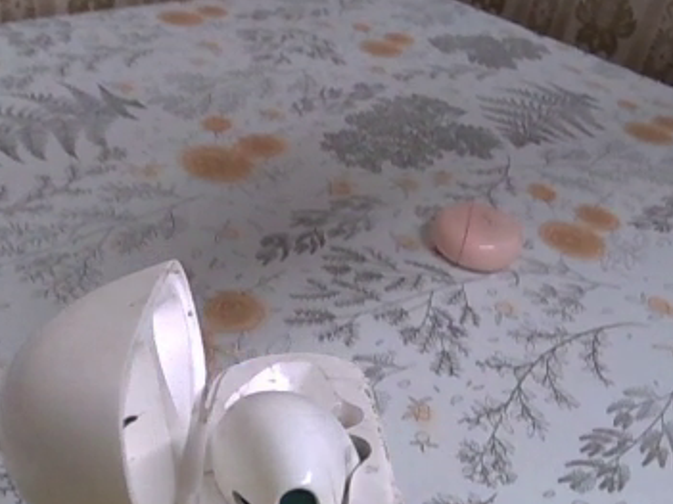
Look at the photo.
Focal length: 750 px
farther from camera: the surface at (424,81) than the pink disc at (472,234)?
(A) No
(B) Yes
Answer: B
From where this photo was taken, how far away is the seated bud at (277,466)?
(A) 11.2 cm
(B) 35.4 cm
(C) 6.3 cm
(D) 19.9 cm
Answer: C
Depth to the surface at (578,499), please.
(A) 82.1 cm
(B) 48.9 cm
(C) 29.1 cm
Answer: C
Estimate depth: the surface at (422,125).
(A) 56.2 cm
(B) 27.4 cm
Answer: A
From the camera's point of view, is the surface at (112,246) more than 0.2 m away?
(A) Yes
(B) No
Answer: A
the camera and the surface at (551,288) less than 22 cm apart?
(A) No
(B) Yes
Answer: A
